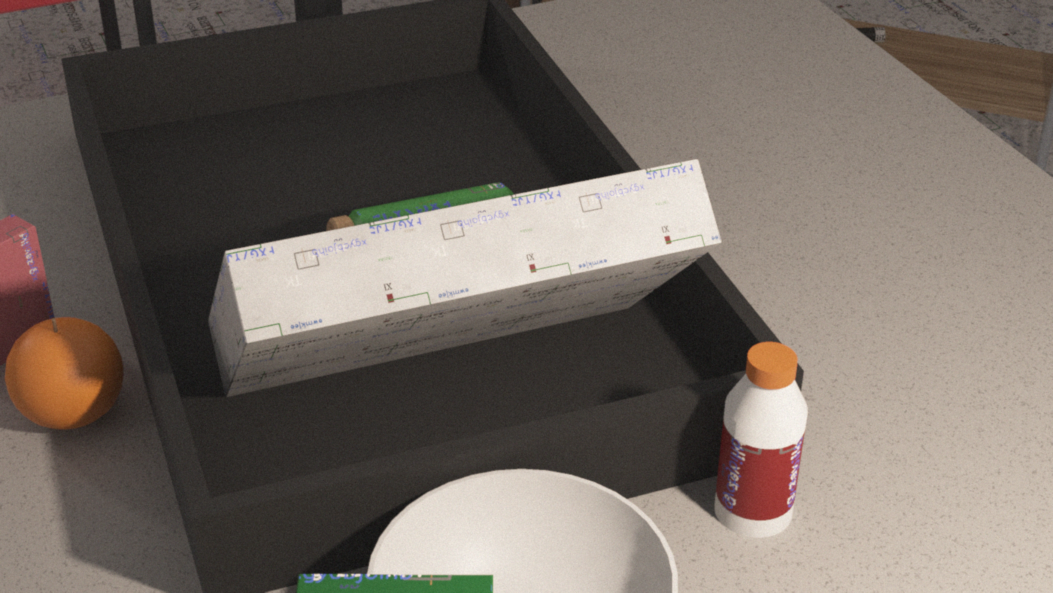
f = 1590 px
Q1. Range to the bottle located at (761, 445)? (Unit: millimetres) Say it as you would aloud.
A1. nine hundred seventy-one millimetres

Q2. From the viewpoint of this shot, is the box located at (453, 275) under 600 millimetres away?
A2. no

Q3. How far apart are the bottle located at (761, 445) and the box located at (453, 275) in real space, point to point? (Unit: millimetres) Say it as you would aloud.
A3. two hundred fifteen millimetres

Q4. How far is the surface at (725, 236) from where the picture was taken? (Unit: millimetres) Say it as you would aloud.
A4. one thousand two hundred ninety-three millimetres

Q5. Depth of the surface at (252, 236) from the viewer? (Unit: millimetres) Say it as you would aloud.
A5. one thousand two hundred eighty-three millimetres

